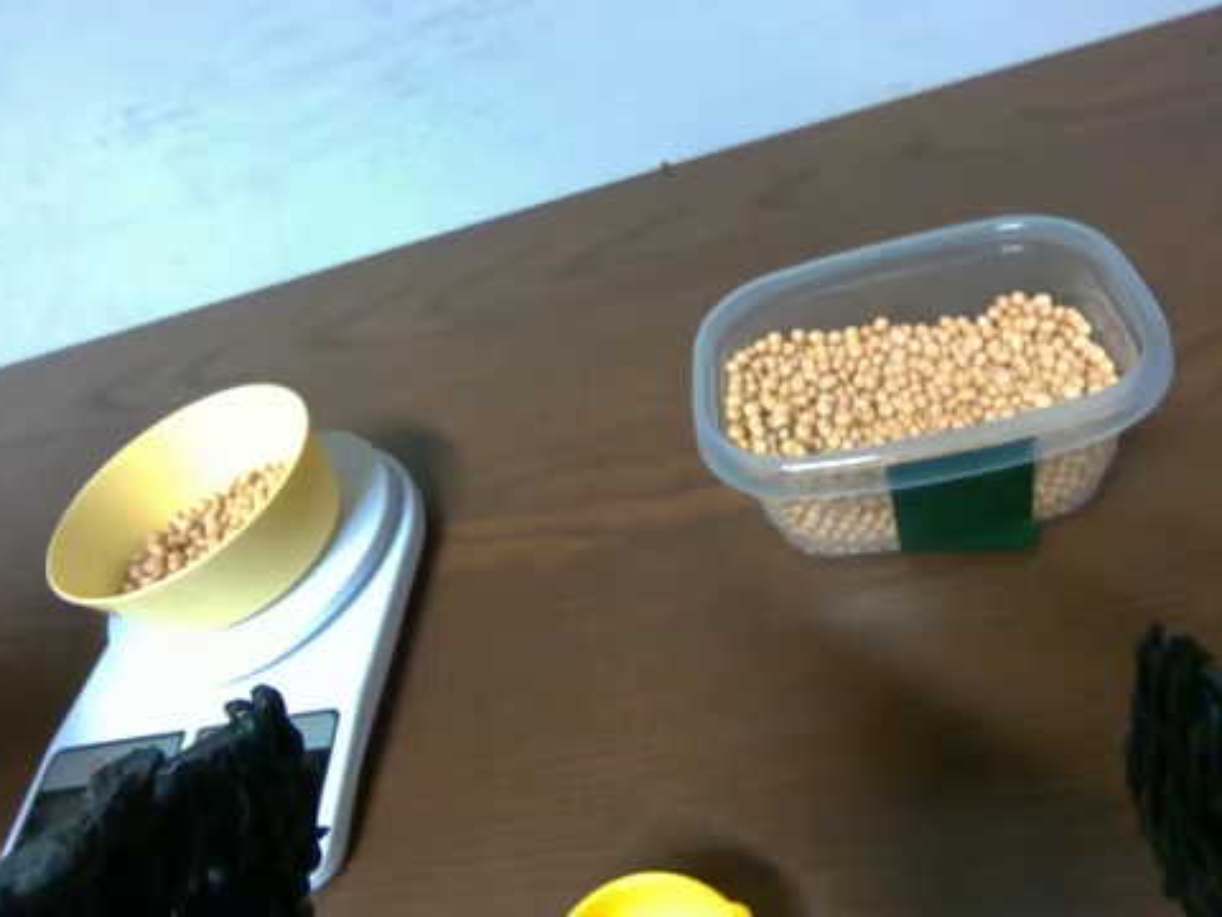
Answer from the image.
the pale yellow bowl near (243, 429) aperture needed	11 centimetres
